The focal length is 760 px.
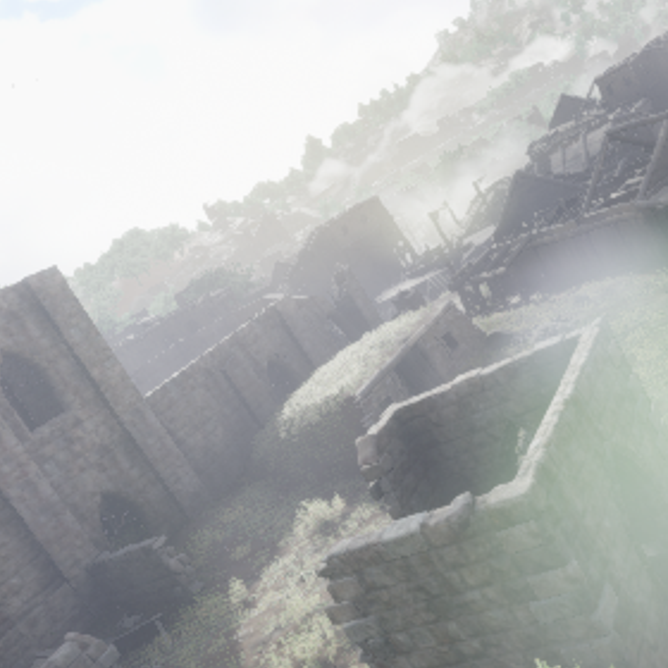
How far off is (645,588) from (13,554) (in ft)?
70.0

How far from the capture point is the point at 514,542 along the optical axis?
36.4 feet

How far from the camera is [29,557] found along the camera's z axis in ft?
91.6

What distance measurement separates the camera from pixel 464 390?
17.3 m

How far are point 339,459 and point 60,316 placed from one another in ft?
37.8

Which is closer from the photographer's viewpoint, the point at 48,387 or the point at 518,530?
the point at 518,530

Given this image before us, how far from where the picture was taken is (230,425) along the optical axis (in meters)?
35.0

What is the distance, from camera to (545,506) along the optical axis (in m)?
11.0

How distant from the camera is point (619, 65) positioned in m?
61.2

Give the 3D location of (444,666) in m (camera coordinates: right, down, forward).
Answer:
(1.91, 5.35, 13.00)

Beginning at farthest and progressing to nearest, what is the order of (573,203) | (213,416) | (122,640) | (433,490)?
(573,203) > (213,416) > (122,640) > (433,490)

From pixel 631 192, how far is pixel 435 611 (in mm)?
30326

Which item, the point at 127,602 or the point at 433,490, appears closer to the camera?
the point at 433,490

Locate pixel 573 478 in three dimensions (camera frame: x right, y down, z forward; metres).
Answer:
(3.83, 2.29, 11.92)

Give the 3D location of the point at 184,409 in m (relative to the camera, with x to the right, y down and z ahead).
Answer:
(-5.65, 2.86, 33.70)

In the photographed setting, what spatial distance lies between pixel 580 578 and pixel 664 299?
24.0 m

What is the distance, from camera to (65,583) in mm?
28233

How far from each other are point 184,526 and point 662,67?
53295mm

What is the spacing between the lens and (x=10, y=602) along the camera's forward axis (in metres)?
27.2

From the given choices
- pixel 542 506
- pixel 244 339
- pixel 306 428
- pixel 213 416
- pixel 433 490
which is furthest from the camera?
pixel 244 339

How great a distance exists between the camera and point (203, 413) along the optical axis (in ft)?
112

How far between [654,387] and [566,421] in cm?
1441

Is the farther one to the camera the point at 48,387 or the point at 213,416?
the point at 213,416
